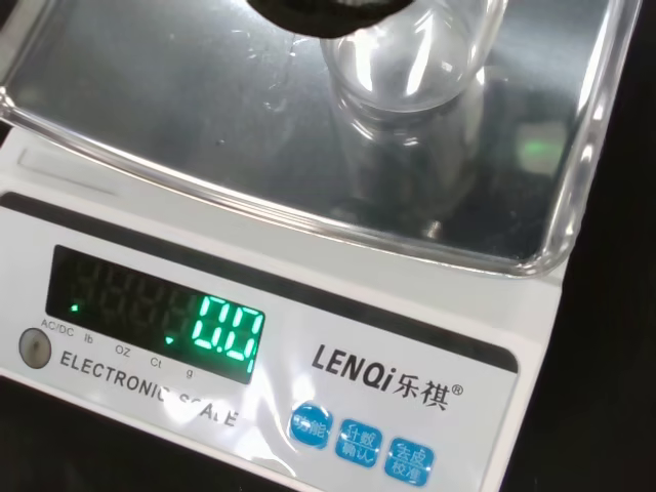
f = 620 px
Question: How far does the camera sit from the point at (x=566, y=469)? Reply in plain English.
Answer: The camera is separated from the point at (x=566, y=469) by 8.5 inches.

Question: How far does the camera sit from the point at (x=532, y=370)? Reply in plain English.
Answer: The camera is separated from the point at (x=532, y=370) by 7.1 inches.

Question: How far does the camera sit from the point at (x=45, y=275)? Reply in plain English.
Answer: The camera is separated from the point at (x=45, y=275) by 8.5 inches.

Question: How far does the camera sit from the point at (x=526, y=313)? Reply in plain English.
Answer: The camera is separated from the point at (x=526, y=313) by 7.1 inches.

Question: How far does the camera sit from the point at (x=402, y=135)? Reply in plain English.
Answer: The camera is separated from the point at (x=402, y=135) by 7.5 inches.

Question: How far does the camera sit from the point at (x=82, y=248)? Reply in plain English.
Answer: The camera is separated from the point at (x=82, y=248) by 8.3 inches.

